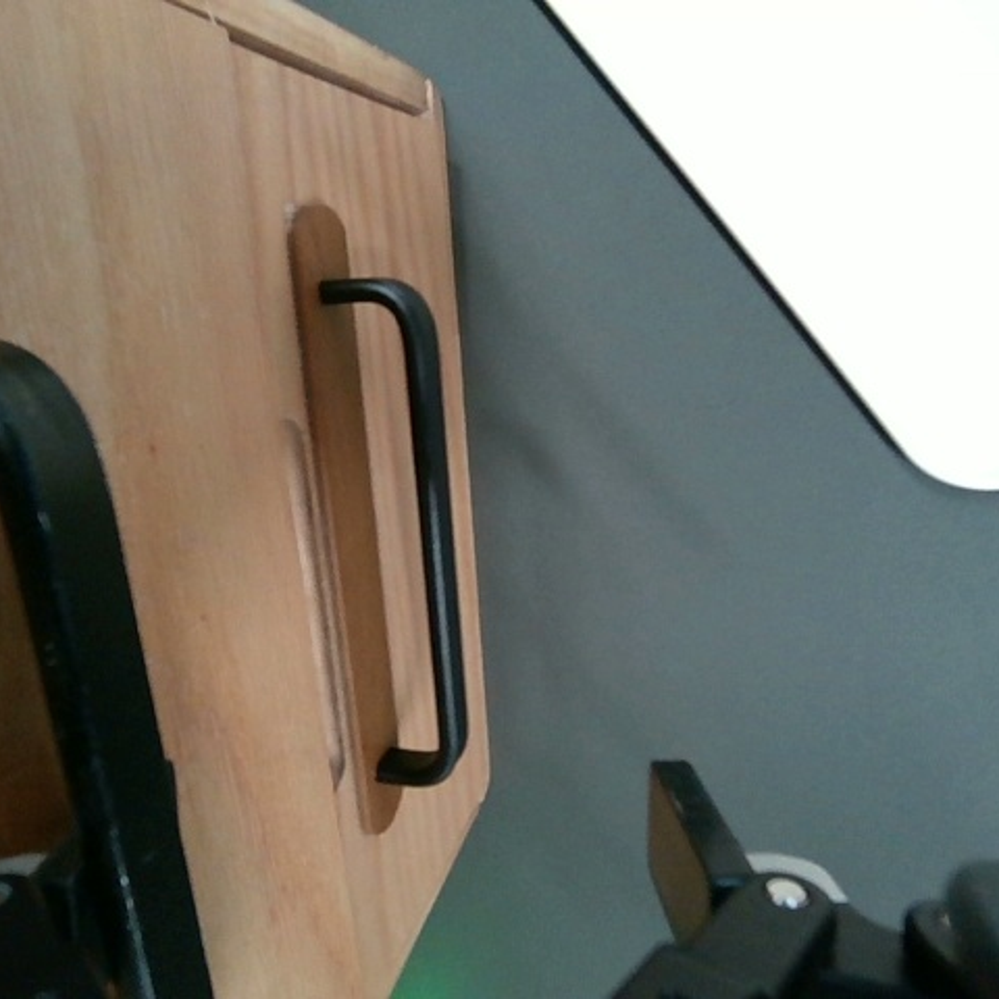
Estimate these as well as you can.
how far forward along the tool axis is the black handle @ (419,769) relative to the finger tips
The fingertips would draw even with the black handle @ (419,769) after a forward move of 111 millimeters.
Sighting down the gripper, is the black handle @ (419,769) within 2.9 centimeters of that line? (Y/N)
N.
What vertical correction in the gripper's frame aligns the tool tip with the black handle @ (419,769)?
In gripper coordinates, the vertical correction needed to align with the black handle @ (419,769) is 53 millimeters down.
